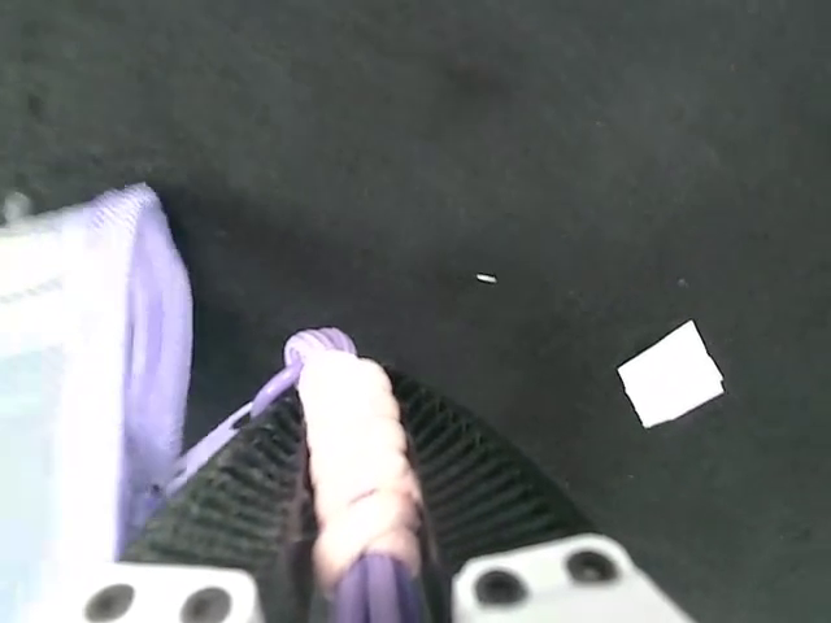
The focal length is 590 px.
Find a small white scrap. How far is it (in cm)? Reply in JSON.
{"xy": [673, 377], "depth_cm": 16.0}
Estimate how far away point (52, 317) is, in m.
0.134
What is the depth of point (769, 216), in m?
0.146
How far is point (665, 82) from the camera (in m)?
0.134
